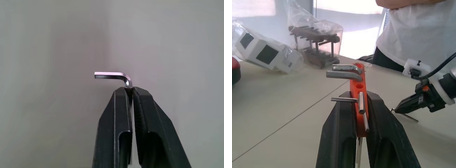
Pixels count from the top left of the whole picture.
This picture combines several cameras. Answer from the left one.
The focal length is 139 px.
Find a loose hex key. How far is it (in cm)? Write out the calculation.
Location: (110, 75)
Opposite edges: (95, 71), (131, 82)
Span in pixels = sqrt((131 - 95)^2 + (82 - 71)^2) = 38 px
True span ≈ 2.6 cm
Depth = focal length * true span / span in pixels = 139 * 2.6 / 38 = 9.5 cm
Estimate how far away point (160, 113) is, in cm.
6.7
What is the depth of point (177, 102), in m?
0.109
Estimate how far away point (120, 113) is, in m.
0.066
